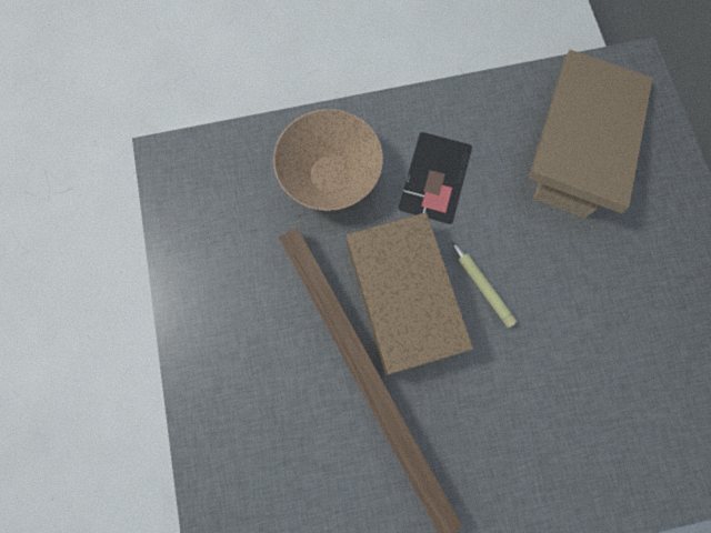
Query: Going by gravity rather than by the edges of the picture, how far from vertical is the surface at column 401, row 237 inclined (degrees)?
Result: 90
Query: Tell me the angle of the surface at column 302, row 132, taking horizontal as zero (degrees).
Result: 51
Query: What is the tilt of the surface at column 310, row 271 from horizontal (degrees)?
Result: 0
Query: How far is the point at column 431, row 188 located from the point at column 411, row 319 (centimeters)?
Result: 14
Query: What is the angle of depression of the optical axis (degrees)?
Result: 77
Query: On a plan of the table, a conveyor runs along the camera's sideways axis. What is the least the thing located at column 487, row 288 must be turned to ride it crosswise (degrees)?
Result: 33
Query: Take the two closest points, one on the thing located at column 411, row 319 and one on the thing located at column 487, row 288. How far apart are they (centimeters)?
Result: 2
